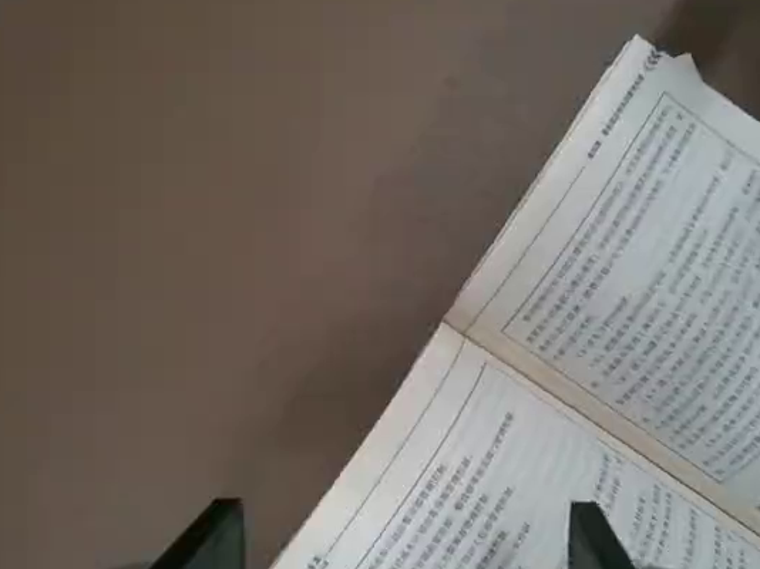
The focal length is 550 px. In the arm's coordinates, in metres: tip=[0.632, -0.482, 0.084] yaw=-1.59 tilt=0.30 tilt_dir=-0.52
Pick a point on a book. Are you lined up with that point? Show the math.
Book: pixel (662, 350)
Where the gripper would land: (400, 486)
Offset right in the picture ≈ 0.109 m
Offset up in the picture ≈ 0.051 m
Picture right, in the arm's axes = (cos(yaw), sin(yaw)) = (cos(-1.59), sin(-1.59)) = (-0.019, -1.000)
Picture up, in the arm's axes = (-sin(yaw), cos(yaw)) = (1.000, -0.019)
Move = offset right · picture right + offset up · picture up = 0.109 · (-0.019, -1.000) + 0.051 · (1.000, -0.019) = (0.049, -0.110) m
Goal = tip + move = (0.632, -0.482) + (0.049, -0.110) = (0.681, -0.592) m
Length of the move = √(0.049² + (-0.110)²) = 0.120 m
Lined up (within 0.02 m)? 0.120 ≥ 0.02, so no
